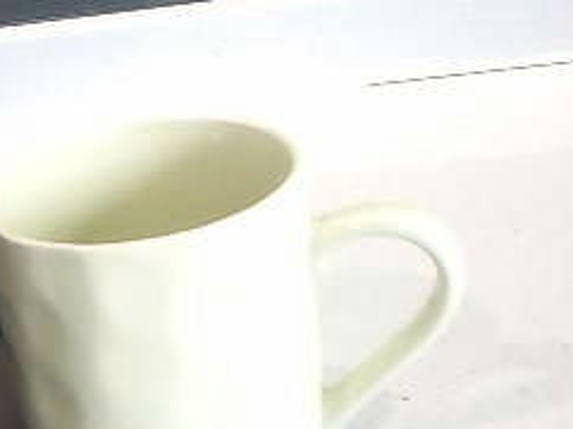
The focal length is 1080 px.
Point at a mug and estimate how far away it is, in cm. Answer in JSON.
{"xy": [149, 246], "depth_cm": 24.8}
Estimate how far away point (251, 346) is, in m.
0.27
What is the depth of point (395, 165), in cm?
49.6
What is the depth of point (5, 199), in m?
0.30
